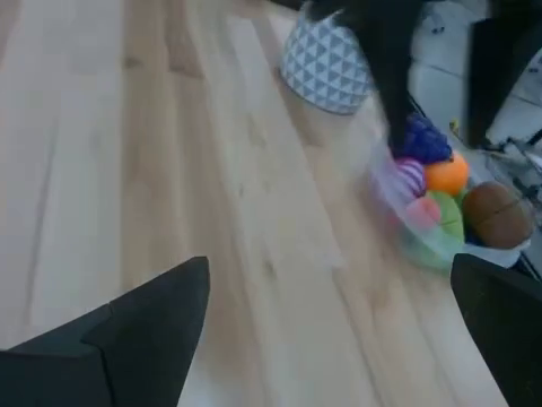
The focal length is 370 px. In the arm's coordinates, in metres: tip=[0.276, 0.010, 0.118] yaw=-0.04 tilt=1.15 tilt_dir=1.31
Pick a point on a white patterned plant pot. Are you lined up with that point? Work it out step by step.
White patterned plant pot: at (324, 68)
Spot straight below the gripper: (204, 392)
Gap right in the picture ≈ 0.068 m
Gap up in the picture ≈ 0.346 m
Picture right, in the arm's axes = (cos(yaw), sin(yaw)) = (cos(-0.04), sin(-0.04)) = (0.999, -0.040)
Picture up, in the arm's axes = (-sin(yaw), cos(yaw)) = (0.040, 0.999)
Move = gap right × picture right + gap up × picture up = 0.068 × (0.999, -0.040) + 0.346 × (0.040, 0.999) = (0.082, 0.343) m
New position = tip + move = (0.276, 0.010) + (0.082, 0.343) = (0.358, 0.353) m
Distance to move = √(0.082² + 0.343²) = 0.353 m
Lined up (within 0.02 m)? 0.353 ≥ 0.02, so no
